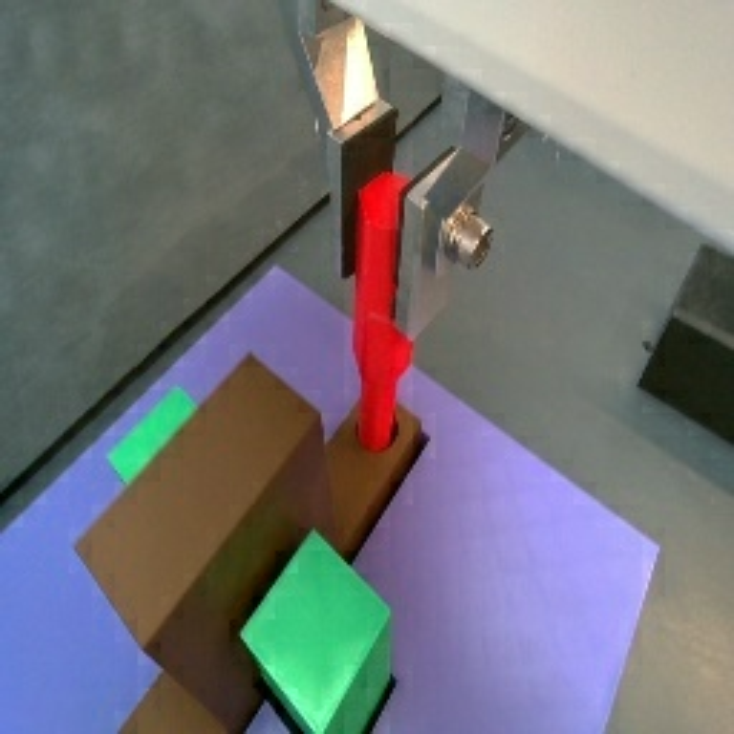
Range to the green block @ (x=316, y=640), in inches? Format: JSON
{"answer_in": 4.7}
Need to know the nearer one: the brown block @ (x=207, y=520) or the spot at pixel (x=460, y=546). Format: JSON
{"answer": "brown block @ (x=207, y=520)"}
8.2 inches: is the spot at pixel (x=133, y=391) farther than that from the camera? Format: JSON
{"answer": true}
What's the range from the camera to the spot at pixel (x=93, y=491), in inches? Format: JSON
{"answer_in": 8.2}
